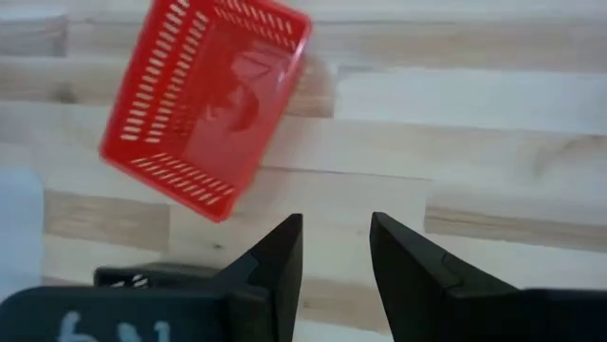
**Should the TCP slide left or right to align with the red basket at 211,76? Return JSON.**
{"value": "left"}

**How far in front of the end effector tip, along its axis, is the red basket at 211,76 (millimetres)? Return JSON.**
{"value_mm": 198}

